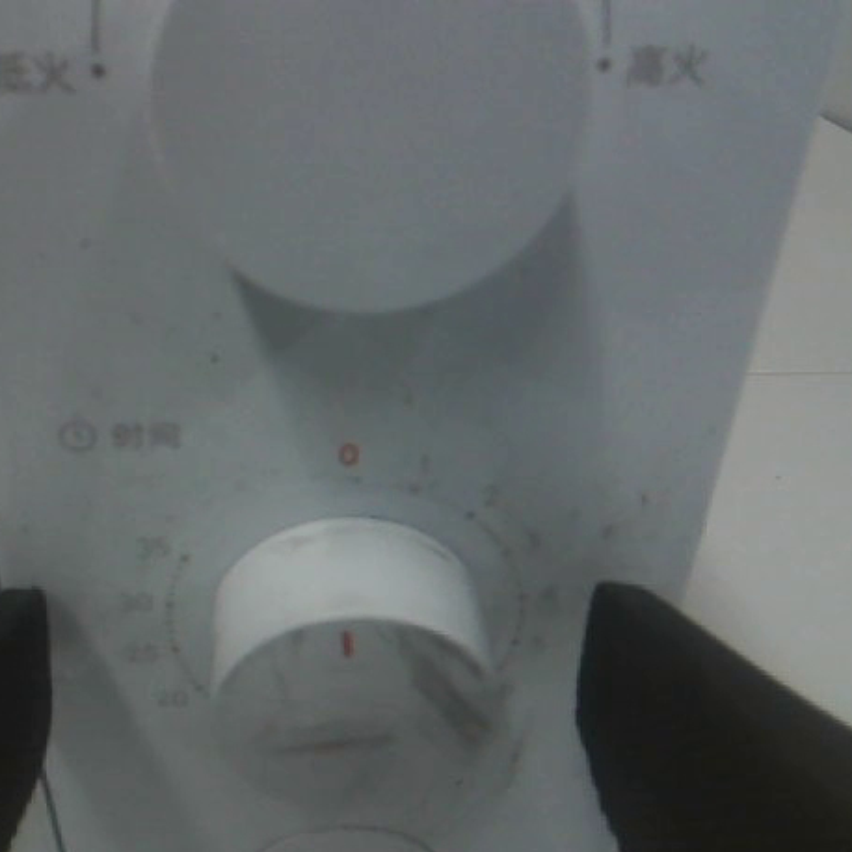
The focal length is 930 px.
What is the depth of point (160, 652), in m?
0.132
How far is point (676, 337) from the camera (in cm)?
10.8
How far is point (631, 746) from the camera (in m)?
0.105
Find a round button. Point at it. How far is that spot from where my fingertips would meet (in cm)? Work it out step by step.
Where the fingertips would meet: at (314, 652), depth ≈ 12.0 cm
Round button: at (365, 153), depth ≈ 7.8 cm
Forward = object depth - fingertip depth = 7.8 - 12.0 = -4.2 cm
Right of the fingertips ≈ 0.4 cm
Down from the fingertips ≈ -5.3 cm
Total distance = √(forward² + right² + down²) = √((-4.2)² + 0.4² + (-5.3)²) = 6.8 cm
